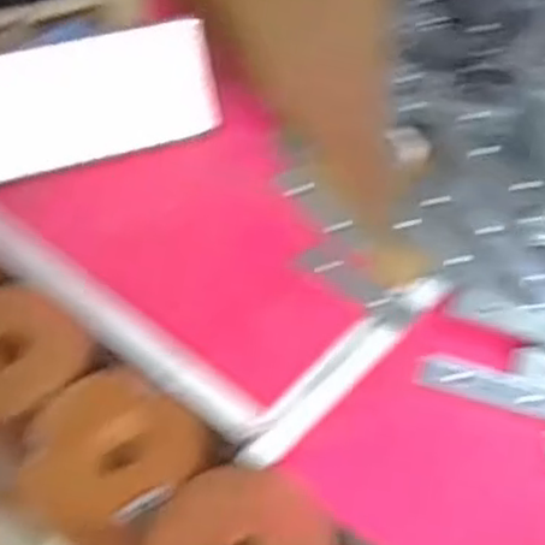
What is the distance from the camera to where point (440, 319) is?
1.549 feet

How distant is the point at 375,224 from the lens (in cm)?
51.5

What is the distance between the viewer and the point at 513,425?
0.435m

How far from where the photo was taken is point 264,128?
571 mm

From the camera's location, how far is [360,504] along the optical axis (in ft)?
1.382

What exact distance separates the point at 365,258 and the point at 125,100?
0.178 m

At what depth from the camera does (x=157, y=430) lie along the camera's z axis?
16.54 inches

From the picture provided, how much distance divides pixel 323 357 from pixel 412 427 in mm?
60

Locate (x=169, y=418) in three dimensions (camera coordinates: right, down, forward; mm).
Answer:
(-48, 69, 422)

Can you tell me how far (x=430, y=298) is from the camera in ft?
1.578

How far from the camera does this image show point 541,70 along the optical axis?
1.764 ft

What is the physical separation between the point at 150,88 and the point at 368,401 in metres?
0.239

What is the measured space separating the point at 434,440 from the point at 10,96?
314 millimetres

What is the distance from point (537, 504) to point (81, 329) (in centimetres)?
24.9

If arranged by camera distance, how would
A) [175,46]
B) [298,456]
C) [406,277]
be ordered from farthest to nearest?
[175,46]
[406,277]
[298,456]

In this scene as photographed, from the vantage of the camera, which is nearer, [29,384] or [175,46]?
[29,384]

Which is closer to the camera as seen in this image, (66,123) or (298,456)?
(298,456)

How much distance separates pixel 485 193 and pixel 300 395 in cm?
16.1

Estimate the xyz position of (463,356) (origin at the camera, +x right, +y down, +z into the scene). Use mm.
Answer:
(102, 45, 458)

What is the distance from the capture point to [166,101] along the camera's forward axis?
1.826 ft

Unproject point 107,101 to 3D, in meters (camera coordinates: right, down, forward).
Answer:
(-0.098, -0.103, 0.549)

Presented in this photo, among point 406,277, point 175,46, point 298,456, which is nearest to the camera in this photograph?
point 298,456

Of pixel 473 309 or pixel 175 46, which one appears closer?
pixel 473 309
